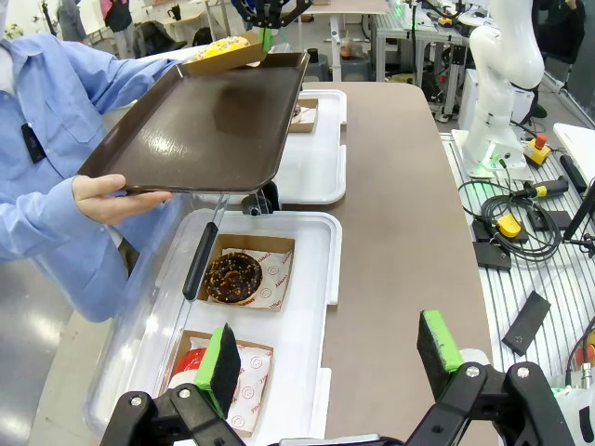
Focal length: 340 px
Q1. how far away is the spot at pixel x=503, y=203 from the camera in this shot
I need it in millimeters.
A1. Approximately 790 millimeters

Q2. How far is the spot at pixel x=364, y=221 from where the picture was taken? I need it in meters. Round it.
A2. Approximately 0.61 meters

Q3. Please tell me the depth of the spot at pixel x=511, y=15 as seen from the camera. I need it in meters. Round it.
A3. Approximately 0.52 meters

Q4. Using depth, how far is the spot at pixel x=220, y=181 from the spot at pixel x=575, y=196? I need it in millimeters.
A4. Approximately 1025 millimeters

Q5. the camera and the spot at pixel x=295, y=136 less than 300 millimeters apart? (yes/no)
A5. No

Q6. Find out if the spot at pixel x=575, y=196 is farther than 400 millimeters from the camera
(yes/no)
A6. Yes

